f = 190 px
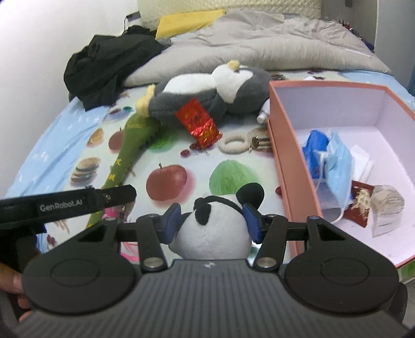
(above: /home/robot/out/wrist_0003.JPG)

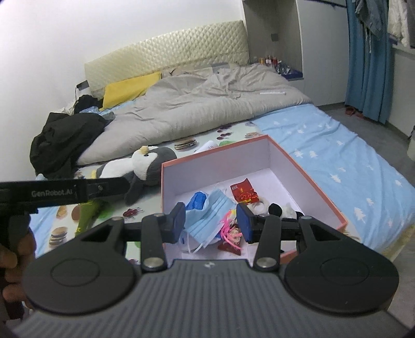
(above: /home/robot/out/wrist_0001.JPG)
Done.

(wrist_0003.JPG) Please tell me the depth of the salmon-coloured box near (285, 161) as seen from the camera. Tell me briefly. Maybe 0.270 m.
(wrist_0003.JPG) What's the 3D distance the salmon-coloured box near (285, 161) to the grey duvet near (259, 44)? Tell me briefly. It's about 0.525 m.
